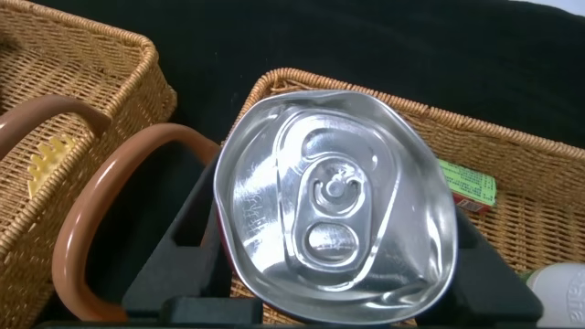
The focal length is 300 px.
Compute the depth of pixel [452, 269] in camera coordinates.
7.5 centimetres
Is pixel [395, 246] in excess of 4 centimetres from the lens?
yes
Find the depth of pixel [34, 15].
27.6 centimetres
whether pixel [358, 195] is farther from the viewer than pixel [272, 74]
no
